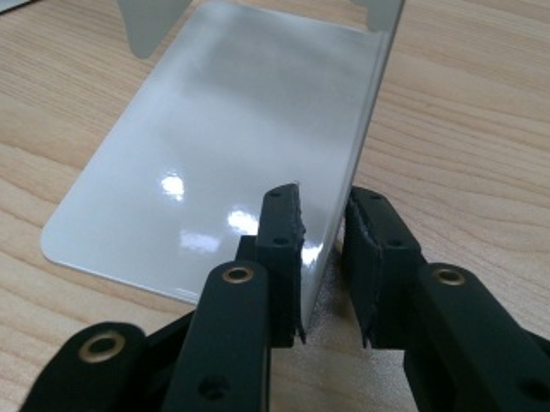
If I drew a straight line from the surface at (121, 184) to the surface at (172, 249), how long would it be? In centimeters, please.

3cm.

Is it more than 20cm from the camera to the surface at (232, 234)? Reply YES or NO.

NO.

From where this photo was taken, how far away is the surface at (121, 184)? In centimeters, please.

13cm.

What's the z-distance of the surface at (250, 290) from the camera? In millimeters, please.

66mm.

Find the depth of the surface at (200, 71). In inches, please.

6in.

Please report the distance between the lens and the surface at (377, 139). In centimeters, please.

13cm.

